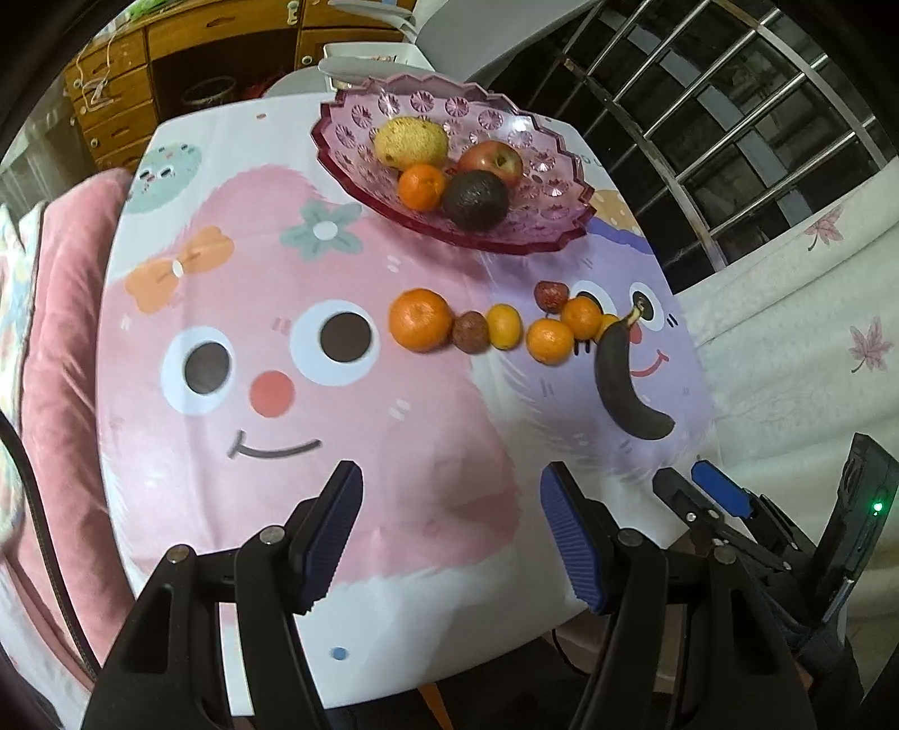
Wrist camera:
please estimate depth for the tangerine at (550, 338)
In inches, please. Somewhere near 10.6 in.
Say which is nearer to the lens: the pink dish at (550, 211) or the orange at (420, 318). The orange.
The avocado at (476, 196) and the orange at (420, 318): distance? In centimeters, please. About 10.7 cm apart.
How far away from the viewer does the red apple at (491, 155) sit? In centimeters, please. Looks like 27.7 cm.
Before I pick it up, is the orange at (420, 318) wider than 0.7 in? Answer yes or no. yes
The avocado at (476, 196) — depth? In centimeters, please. Looks like 24.0 cm.
